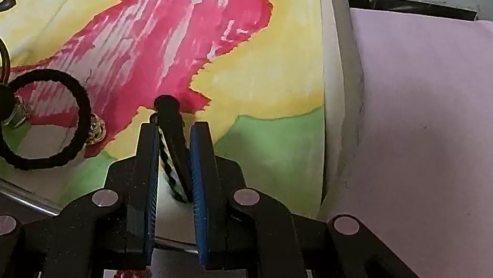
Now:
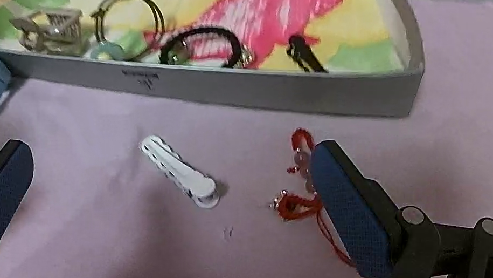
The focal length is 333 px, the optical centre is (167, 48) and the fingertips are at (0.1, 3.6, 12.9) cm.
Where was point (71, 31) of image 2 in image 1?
out of view
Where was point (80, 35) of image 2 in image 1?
out of view
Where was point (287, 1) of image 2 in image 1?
[187, 21]
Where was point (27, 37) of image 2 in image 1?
out of view
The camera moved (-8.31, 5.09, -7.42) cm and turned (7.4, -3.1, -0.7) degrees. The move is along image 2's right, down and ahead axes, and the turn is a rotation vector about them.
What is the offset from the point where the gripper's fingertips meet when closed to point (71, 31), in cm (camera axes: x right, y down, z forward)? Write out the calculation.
In image 1: out of view, so can't triangulate
Estimated depth ≈ 26.2 cm
Right of the camera ≈ -7.8 cm
Down from the camera ≈ -1.5 cm
Offset = (right, down, depth) - fingertips = (-7.8, -1.5, 26.2) - (0.1, 3.6, 12.9) = (-7.9, -5.1, 13.3) cm
If I closed now, would that point be between the fingertips? no
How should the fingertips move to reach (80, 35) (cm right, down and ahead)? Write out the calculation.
In image 1: out of view, so can't triangulate
Estimated depth ≈ 27.3 cm
Right of the camera ≈ -7.3 cm
Down from the camera ≈ -1.1 cm
Offset = (right, down, depth) - fingertips = (-7.3, -1.1, 27.3) - (0.1, 3.6, 12.9) = (-7.4, -4.7, 14.4) cm
If I closed now, would that point be between the fingertips? no
